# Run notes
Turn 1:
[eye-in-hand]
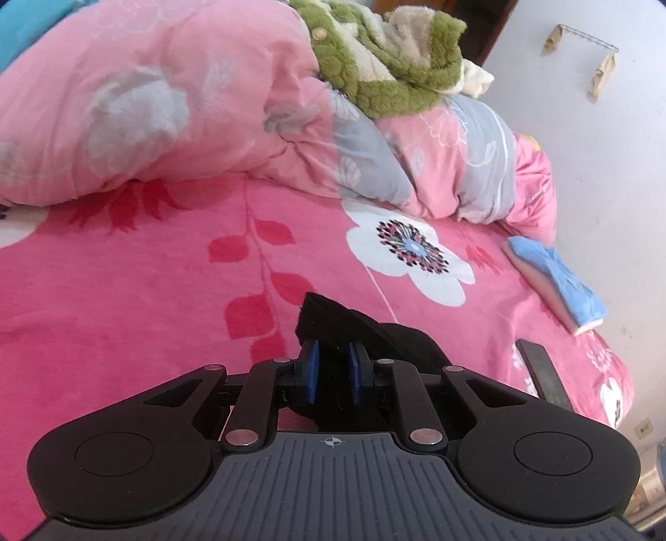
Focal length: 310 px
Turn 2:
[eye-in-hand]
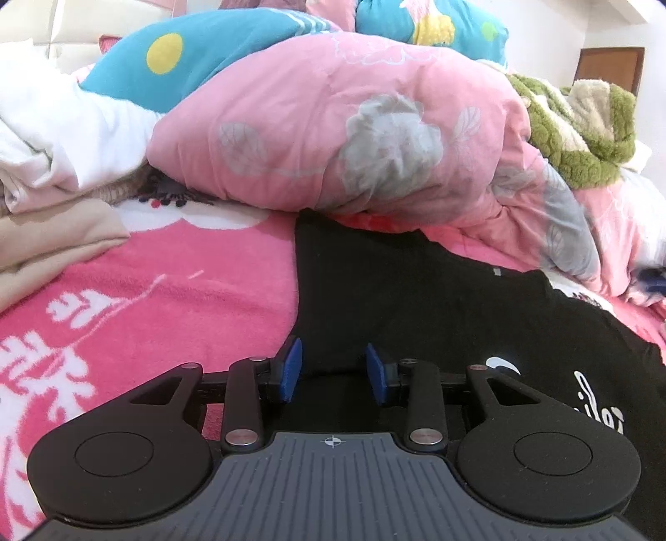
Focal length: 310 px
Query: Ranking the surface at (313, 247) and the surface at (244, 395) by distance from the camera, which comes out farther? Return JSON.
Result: {"answer": "surface at (313, 247)"}
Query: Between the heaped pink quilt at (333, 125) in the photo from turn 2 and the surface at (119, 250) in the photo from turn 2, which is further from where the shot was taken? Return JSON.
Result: {"answer": "heaped pink quilt at (333, 125) in the photo from turn 2"}
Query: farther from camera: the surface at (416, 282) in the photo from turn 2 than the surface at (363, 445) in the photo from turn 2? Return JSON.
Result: {"answer": true}
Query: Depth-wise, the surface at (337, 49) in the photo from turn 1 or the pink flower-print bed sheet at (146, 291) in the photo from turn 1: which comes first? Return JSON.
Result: {"answer": "pink flower-print bed sheet at (146, 291) in the photo from turn 1"}
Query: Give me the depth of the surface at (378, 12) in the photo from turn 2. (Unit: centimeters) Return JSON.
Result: {"answer_cm": 41}
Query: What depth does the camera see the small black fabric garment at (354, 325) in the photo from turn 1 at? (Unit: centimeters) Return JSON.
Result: {"answer_cm": 15}
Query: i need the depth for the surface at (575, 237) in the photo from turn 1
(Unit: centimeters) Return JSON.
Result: {"answer_cm": 119}
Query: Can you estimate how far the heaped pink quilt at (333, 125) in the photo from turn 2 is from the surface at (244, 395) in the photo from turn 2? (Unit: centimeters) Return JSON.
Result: {"answer_cm": 23}
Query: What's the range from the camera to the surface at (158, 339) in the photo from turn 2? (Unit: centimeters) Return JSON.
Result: {"answer_cm": 14}
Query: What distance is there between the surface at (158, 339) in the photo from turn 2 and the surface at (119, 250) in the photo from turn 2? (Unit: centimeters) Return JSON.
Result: {"answer_cm": 10}
